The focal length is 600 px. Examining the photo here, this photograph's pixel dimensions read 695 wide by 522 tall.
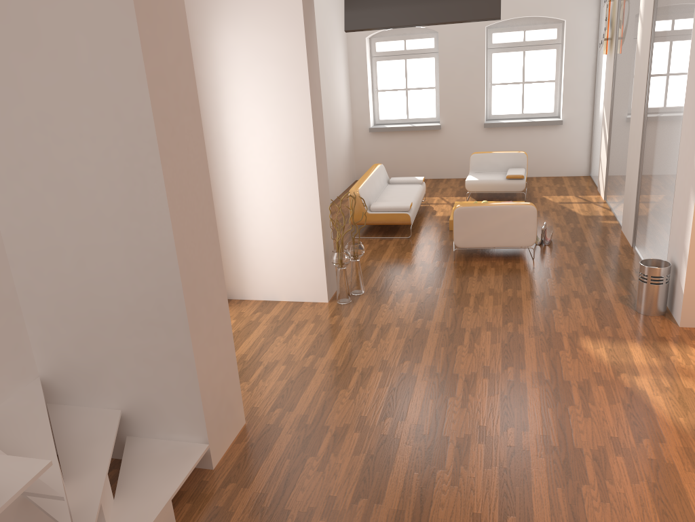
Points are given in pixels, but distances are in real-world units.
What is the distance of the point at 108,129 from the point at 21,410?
169 centimetres

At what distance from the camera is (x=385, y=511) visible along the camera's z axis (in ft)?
10.8

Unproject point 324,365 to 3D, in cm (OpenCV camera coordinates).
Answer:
(-19, 84, 486)

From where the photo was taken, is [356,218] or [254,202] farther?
[356,218]

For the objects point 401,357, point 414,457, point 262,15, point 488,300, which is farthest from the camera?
point 488,300

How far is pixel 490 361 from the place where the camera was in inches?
186

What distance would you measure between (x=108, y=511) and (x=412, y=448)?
1774 mm

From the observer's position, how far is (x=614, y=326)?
515 centimetres

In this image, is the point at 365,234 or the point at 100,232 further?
the point at 365,234

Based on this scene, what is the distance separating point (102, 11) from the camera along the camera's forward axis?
2.90 m

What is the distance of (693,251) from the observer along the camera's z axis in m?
4.83

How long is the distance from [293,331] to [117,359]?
2.09 metres

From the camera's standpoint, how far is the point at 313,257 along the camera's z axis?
5.96 meters

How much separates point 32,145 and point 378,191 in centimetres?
597

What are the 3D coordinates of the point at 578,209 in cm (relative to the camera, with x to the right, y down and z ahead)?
(335, -75, 872)

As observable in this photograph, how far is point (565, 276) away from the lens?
20.6 ft

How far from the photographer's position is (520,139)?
10.8m

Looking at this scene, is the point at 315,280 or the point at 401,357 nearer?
the point at 401,357

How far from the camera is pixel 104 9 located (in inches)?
114

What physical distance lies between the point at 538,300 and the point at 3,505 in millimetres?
4762

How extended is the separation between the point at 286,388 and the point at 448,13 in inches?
137

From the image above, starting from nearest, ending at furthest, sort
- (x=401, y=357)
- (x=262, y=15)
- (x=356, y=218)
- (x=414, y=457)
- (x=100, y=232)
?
(x=100, y=232) < (x=414, y=457) < (x=401, y=357) < (x=262, y=15) < (x=356, y=218)

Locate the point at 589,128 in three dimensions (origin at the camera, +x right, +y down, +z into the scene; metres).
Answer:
(4.20, -2.29, 10.45)
